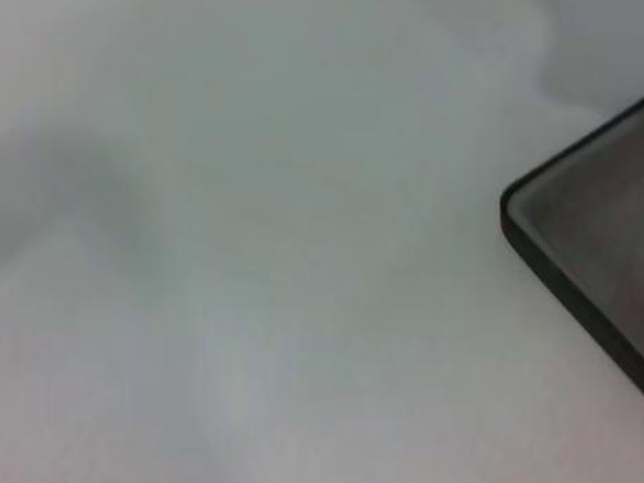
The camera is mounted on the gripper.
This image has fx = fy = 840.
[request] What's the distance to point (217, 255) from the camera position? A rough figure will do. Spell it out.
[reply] twenty-six centimetres
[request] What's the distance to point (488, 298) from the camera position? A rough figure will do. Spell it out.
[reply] twenty-four centimetres
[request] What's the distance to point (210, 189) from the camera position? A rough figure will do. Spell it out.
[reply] twenty-seven centimetres
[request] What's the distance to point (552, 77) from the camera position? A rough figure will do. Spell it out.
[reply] twenty-six centimetres
